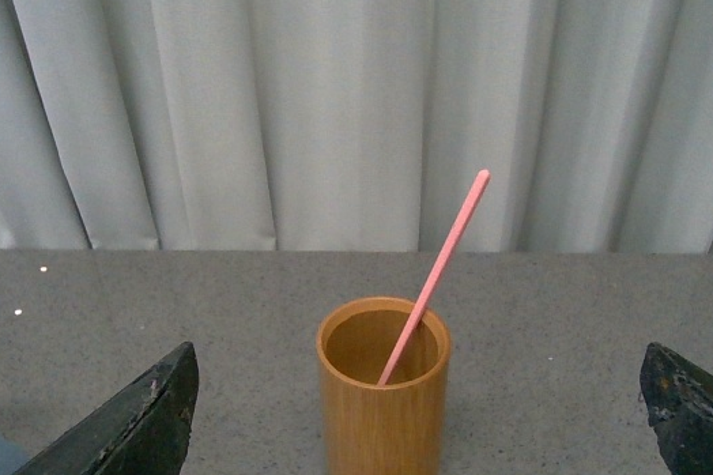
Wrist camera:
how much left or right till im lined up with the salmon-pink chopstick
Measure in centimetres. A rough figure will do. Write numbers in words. right six centimetres
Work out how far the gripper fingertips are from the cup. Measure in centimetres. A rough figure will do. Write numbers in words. twenty-three centimetres
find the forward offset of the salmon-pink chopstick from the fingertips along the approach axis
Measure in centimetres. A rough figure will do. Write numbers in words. twenty-two centimetres
